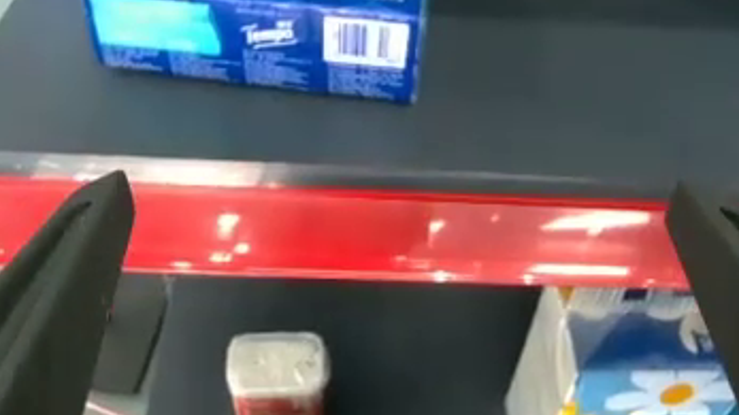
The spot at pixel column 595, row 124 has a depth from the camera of 35cm.
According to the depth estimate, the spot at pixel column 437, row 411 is 70cm from the camera.
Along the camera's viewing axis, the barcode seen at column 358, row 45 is 33cm out.
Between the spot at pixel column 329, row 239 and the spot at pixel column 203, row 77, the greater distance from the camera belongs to the spot at pixel column 203, row 77.
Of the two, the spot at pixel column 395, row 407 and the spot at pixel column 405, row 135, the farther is the spot at pixel column 395, row 407.
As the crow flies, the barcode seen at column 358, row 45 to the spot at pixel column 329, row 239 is 9cm.
